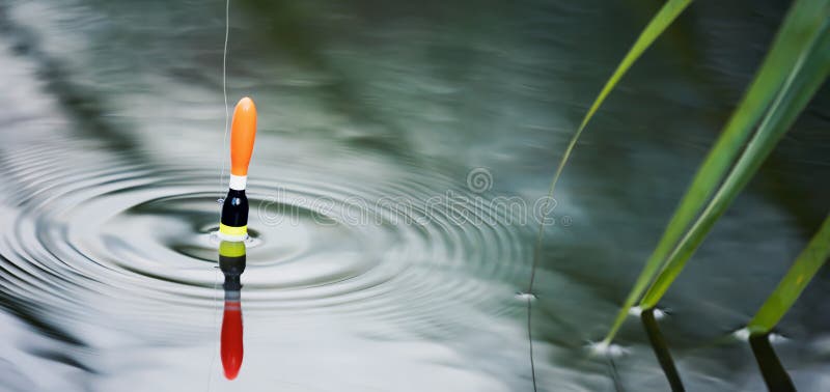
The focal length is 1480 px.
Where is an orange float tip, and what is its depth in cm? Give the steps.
Pixel: (242, 136)
Opposite edges: (238, 175), (246, 96)
Span in pixels = sqrt((246 - 238)^2 + (175 - 96)^2) = 79 px
Real span ≈ 4.6 cm
Distance = focal length * real span / span in pixels = 1480 * 4.6 / 79 = 86.2 cm
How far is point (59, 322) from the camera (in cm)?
74.3
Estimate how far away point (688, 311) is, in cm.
80.6
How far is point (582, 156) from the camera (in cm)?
105.1
